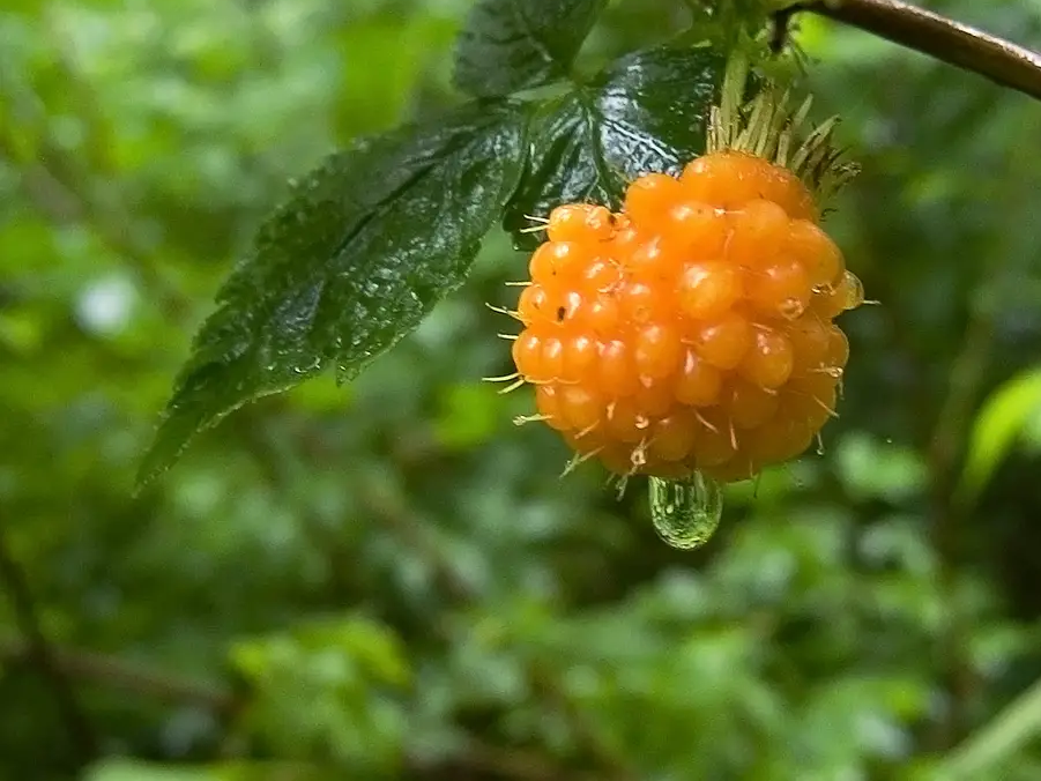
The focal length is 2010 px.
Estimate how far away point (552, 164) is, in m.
0.125
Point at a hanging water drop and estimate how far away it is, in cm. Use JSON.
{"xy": [685, 510], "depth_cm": 12.2}
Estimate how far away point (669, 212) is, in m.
0.112
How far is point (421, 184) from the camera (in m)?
0.127
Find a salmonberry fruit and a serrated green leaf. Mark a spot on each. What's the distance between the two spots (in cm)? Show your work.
Salmonberry fruit: at (689, 320), depth ≈ 11.0 cm
Serrated green leaf: at (349, 266), depth ≈ 12.5 cm
Offset across the image ≈ 2.1 cm
Depth offset = 12.5 - 11.0 = 1.5 cm
Distance = √(offset across the image² + depth offset²) = √(2.1² + 1.5²) = 2.6 cm
